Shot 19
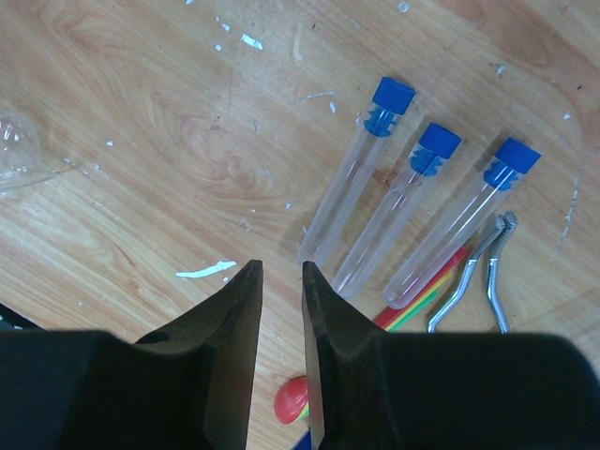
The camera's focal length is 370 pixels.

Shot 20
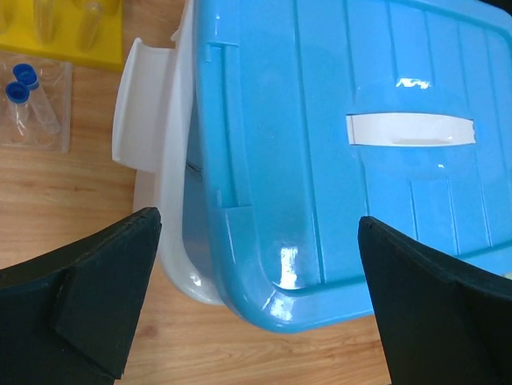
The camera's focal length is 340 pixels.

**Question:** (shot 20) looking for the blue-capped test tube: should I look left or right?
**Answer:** left

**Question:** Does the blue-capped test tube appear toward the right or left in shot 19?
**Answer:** right

